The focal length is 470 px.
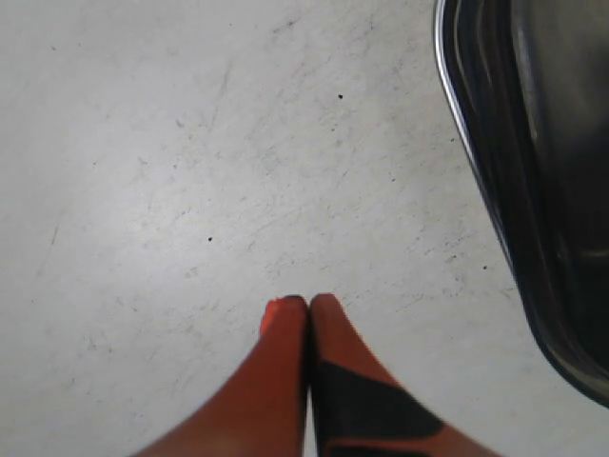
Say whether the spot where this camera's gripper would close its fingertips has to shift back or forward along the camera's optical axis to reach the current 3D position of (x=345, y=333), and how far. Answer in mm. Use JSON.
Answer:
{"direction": "back", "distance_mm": 25}

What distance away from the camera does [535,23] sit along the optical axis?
0.543 ft

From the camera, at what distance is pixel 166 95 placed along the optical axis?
0.212 metres

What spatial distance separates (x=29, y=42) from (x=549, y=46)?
0.220 m

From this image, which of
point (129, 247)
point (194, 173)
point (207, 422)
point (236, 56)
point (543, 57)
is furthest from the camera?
point (129, 247)

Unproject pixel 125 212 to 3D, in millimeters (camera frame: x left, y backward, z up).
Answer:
(90, -237, -3)

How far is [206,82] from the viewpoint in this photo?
0.205 m

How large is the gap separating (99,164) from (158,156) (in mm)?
33

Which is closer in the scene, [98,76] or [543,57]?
[543,57]

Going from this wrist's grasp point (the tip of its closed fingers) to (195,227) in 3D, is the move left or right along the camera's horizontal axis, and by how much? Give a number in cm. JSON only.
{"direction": "left", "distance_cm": 5.4}

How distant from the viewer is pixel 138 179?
22.9 centimetres

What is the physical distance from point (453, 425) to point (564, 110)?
156 millimetres

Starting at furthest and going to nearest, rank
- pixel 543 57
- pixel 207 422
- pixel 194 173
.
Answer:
pixel 194 173
pixel 543 57
pixel 207 422

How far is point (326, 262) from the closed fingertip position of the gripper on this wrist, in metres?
0.102

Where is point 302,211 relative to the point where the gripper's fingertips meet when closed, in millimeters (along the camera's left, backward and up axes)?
(2, -95, 30)

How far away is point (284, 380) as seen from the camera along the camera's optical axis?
7.8cm

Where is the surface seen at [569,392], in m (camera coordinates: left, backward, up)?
(-0.120, -0.213, -0.084)

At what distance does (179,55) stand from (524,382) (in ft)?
0.700

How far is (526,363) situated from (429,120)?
0.119 meters

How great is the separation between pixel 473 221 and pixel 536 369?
0.077m

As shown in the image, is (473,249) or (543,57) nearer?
(543,57)

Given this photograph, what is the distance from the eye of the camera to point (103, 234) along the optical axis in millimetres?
245

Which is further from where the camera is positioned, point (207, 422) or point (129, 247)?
point (129, 247)

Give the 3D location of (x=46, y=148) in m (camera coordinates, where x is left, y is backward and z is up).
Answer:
(0.128, -0.235, 0.029)

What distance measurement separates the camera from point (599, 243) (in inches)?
7.12

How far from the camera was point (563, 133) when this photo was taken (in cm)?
17.3

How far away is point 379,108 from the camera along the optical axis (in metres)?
0.192
